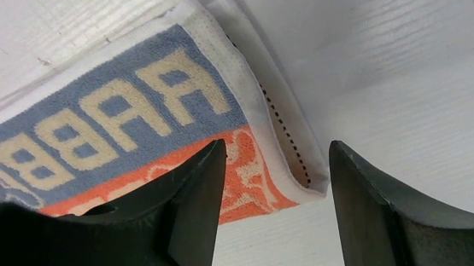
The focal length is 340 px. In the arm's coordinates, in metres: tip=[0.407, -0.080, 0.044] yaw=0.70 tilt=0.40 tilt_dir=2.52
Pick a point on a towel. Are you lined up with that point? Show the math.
Towel: pixel (101, 128)
Going straight down, the gripper lands at: (284, 111)
Error right in the picture ≈ -0.105 m
Error up in the picture ≈ -0.014 m
Picture right, in the arm's axes = (cos(yaw), sin(yaw)) = (cos(0.70), sin(0.70)) = (0.765, 0.644)
Picture up, in the arm's axes = (-sin(yaw), cos(yaw)) = (-0.644, 0.765)
Move = error right × picture right + error up × picture up = -0.105 × (0.765, 0.644) + (-0.014) × (-0.644, 0.765) = (-0.071, -0.078) m
New position = tip + move = (0.407, -0.080) + (-0.071, -0.078) = (0.336, -0.158) m
Length of the move = √((-0.071)² + (-0.078)²) = 0.105 m
Lined up (within 0.02 m)? 0.105 ≥ 0.02, so no
